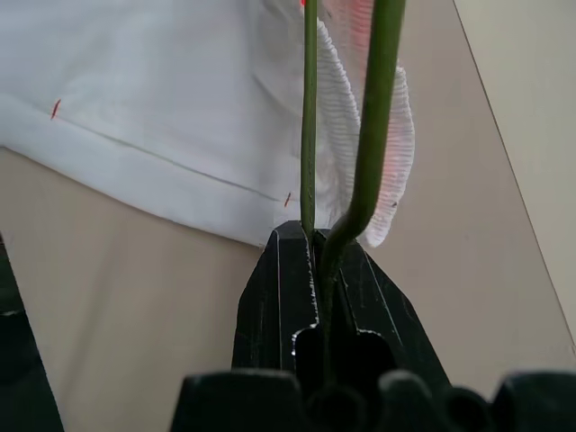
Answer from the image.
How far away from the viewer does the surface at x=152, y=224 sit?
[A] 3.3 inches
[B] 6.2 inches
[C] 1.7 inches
[B]
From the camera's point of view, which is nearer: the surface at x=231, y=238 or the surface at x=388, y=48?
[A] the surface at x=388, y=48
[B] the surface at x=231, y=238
[A]
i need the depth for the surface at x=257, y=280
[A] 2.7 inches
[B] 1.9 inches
[A]
